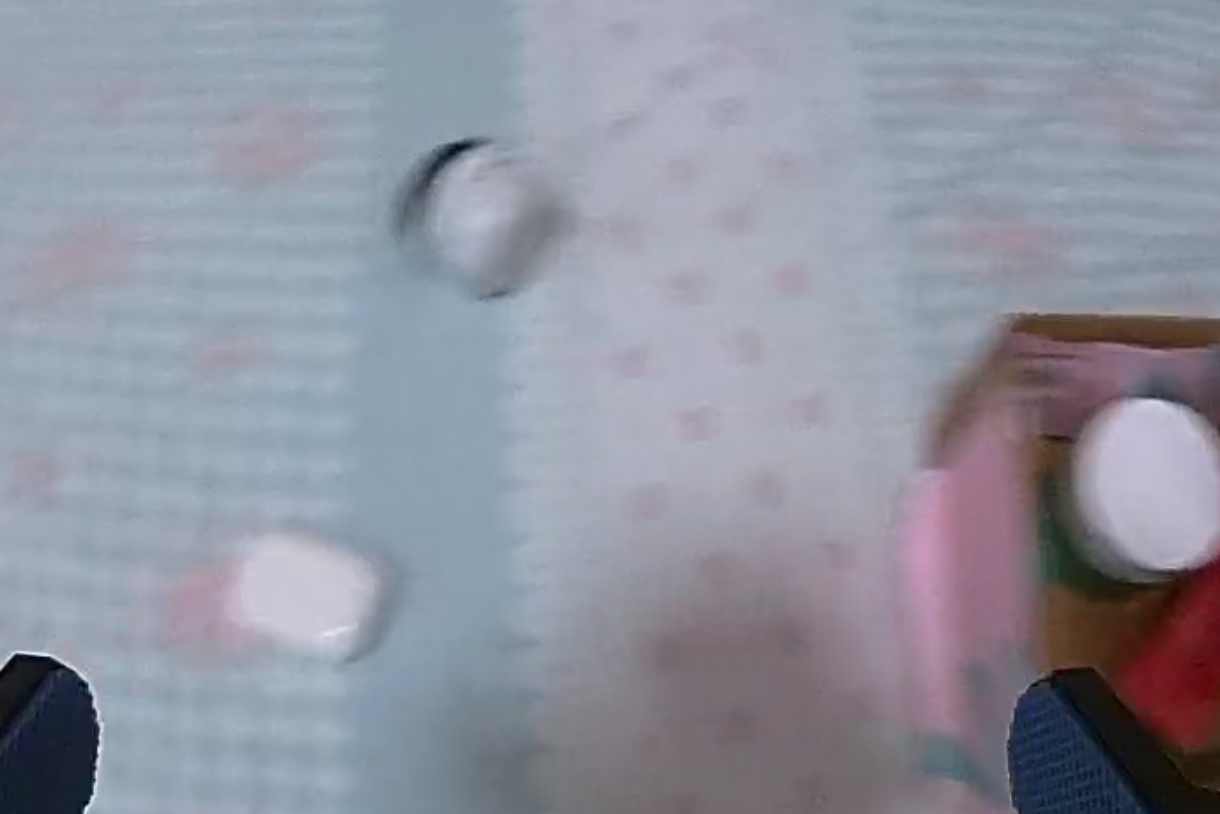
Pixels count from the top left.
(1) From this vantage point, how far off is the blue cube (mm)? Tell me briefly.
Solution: I can't spot any blue cube.
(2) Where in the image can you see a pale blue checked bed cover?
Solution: <135, 377>
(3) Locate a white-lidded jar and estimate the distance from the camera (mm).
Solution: <1151, 487>, 377 millimetres
